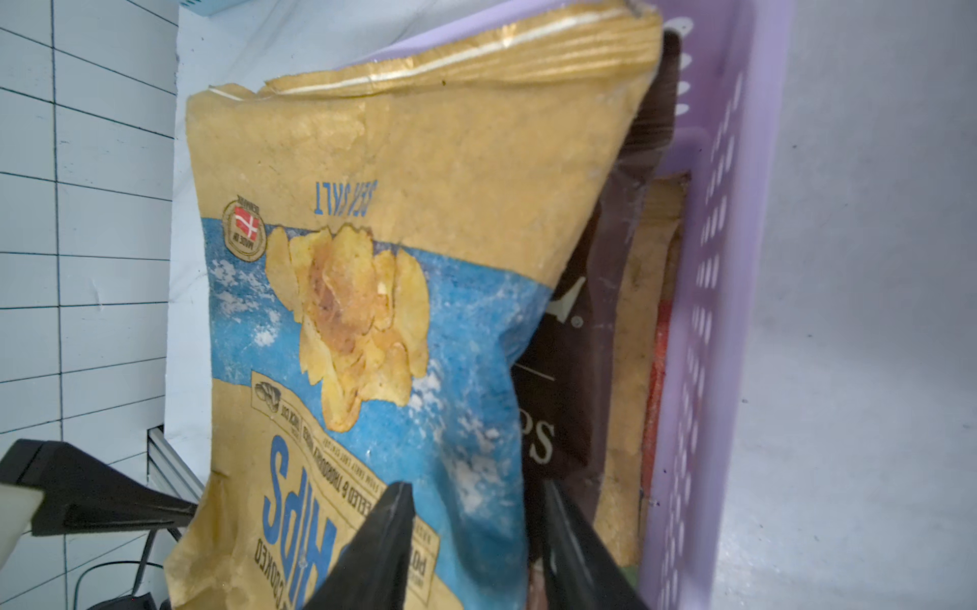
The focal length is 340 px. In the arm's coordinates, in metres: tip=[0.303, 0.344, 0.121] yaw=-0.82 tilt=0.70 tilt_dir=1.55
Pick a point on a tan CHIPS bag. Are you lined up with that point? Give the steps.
Tan CHIPS bag: pixel (398, 185)
Spot straight below the gripper: (478, 499)
Gap right in the image ~ -0.029 m
Gap up in the image ~ 0.086 m
Image right, in the arm's axes = (cos(yaw), sin(yaw)) = (cos(-0.82), sin(-0.82)) = (0.682, -0.731)
Image up, in the arm's axes = (-sin(yaw), cos(yaw)) = (0.731, 0.682)
Move = gap right * image right + gap up * image up = -0.029 * (0.682, -0.731) + 0.086 * (0.731, 0.682) = (0.043, 0.080) m
Target = tip + move = (0.303, 0.344) + (0.043, 0.080) = (0.346, 0.424) m
Length of the move = sqrt(0.043**2 + 0.080**2) = 0.091 m
Lined up (within 0.02 m)? 0.091 >= 0.02, so no
